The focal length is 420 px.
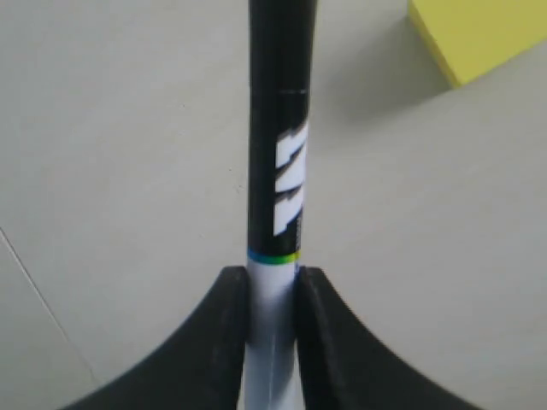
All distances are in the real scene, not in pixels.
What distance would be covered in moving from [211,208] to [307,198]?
0.086 metres

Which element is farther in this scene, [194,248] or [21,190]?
[21,190]

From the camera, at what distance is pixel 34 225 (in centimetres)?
43.0

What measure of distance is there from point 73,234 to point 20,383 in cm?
21.6

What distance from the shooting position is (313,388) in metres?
0.085

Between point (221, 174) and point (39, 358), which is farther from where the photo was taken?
point (39, 358)

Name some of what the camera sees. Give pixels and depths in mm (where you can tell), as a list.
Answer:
- cube [479, 34]
- pale table [128, 171]: 380 mm
- marker [279, 171]: 100 mm

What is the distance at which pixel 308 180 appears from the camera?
0.325 meters

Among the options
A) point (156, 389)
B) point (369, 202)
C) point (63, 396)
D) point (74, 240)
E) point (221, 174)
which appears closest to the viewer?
point (156, 389)

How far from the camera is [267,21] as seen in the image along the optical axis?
0.092 meters

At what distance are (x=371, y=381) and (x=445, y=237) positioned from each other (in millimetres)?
256

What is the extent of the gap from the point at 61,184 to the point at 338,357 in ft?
1.307

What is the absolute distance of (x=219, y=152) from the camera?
346 mm

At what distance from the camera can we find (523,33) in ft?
0.722

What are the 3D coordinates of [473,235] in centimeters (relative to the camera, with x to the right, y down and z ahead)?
(13.9, 3.4, 29.3)

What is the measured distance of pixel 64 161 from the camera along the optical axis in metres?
0.401

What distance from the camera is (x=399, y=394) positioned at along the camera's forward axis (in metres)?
0.063

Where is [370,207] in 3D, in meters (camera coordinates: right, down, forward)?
(0.073, 0.016, 0.313)
